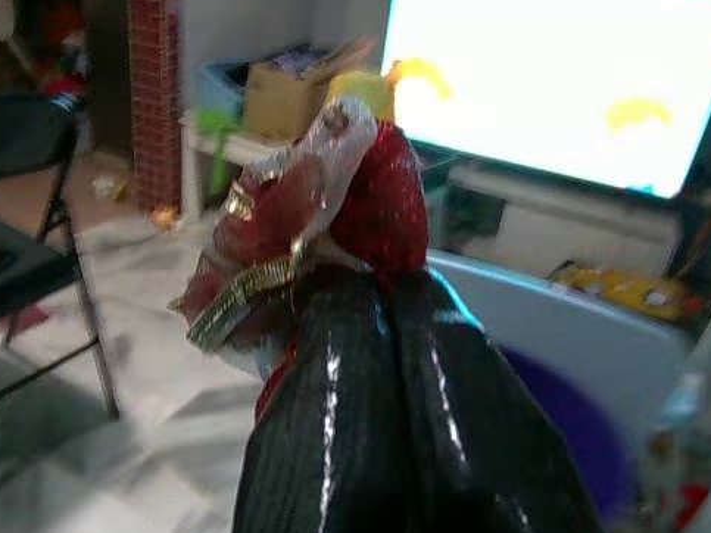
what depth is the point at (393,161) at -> 92 millimetres
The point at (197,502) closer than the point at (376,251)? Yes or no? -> no
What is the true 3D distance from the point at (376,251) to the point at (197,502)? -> 1192 millimetres
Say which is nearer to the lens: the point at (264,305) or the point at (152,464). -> the point at (264,305)
